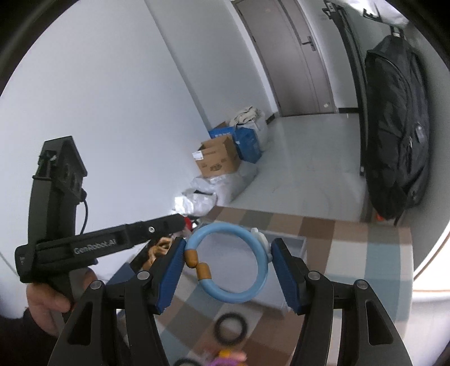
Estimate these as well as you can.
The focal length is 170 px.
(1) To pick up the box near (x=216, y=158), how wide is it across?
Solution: ~28.6 cm.
